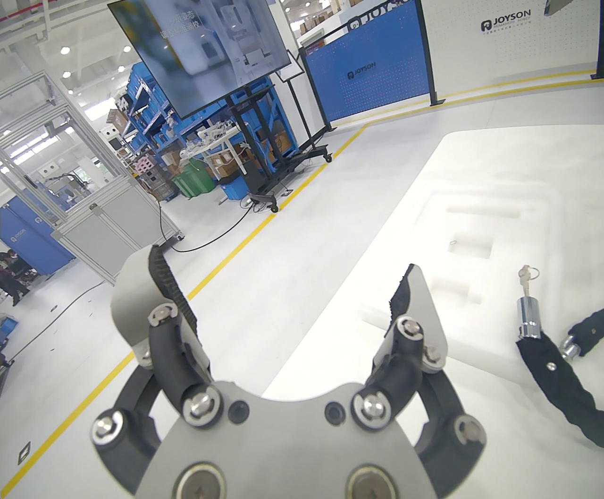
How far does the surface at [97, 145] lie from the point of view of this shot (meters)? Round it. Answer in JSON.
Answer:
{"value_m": 2.2}
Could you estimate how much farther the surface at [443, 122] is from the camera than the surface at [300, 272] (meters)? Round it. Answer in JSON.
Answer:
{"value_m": 0.7}
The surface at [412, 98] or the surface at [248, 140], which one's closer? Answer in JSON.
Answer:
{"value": "surface at [248, 140]"}
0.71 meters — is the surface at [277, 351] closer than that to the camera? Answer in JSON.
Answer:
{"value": false}
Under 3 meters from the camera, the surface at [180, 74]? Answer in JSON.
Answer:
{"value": true}
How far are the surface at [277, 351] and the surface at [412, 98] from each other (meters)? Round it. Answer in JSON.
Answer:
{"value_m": 3.5}
